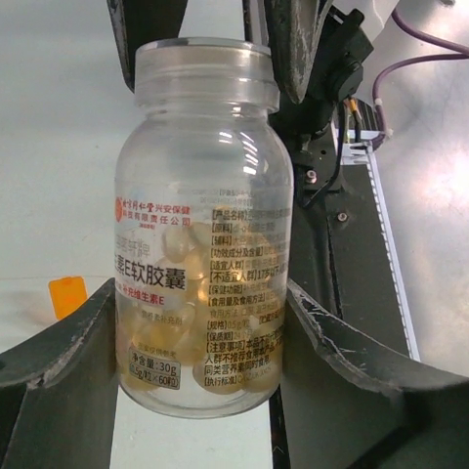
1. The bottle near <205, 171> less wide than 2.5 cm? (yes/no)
no
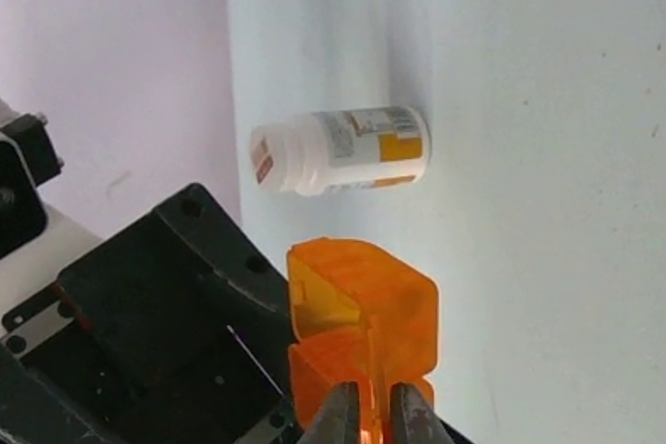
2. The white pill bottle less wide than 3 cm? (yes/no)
no
